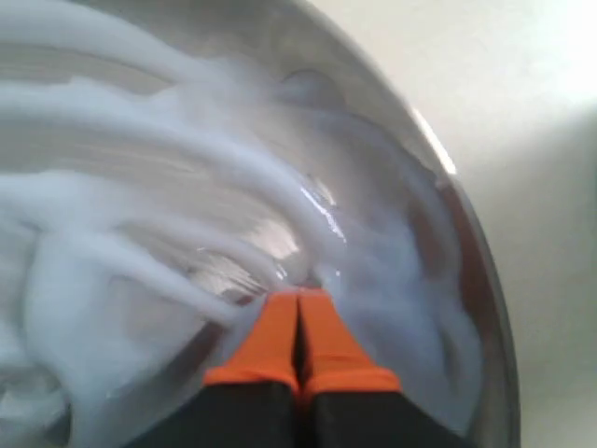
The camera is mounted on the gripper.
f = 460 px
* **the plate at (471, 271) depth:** 140 millimetres.
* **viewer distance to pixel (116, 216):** 126 millimetres.
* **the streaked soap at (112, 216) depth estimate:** 126 millimetres.
